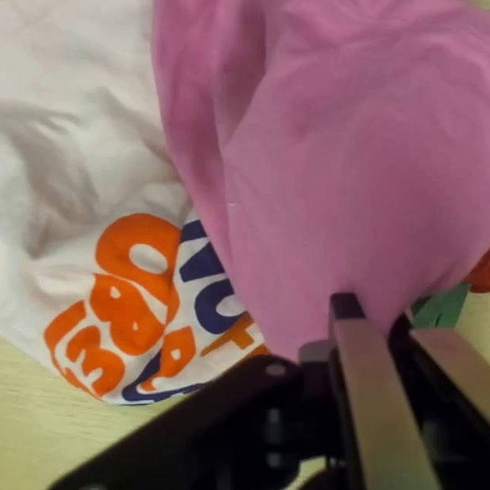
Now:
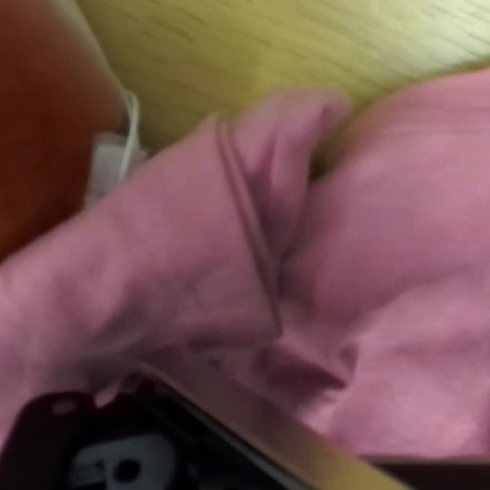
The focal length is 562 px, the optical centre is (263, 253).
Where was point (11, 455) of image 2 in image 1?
on the gripper
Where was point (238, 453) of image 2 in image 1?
on the gripper
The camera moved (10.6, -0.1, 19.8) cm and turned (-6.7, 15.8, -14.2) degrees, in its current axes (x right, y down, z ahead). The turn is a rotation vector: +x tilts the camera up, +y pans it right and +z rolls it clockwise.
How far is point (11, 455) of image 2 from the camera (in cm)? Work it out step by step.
Same point in image 1: it moves with the camera, so can't triangulate
Depth ≈ 9.0 cm
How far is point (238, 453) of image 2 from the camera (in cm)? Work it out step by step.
Same point in image 1: it moves with the camera, so can't triangulate
Depth ≈ 8.7 cm
